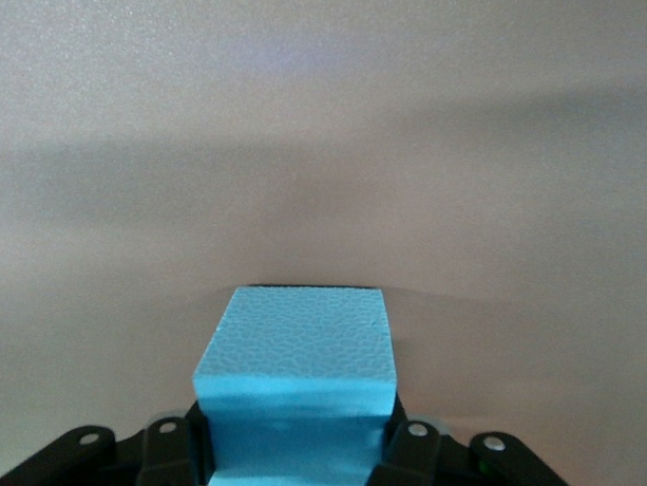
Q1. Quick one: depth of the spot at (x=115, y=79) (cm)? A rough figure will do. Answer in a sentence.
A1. The spot at (x=115, y=79) appears at a camera distance of 14 centimeters.

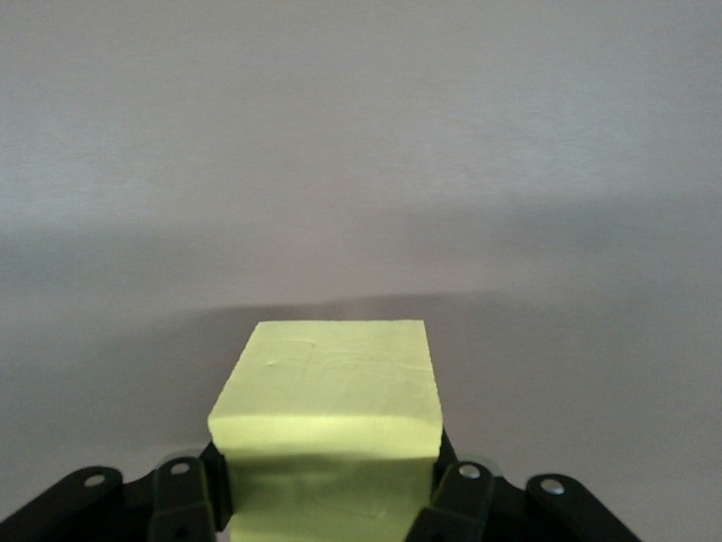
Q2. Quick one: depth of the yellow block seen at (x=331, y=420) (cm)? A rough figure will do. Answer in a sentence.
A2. The yellow block seen at (x=331, y=420) appears at a camera distance of 11 centimeters.

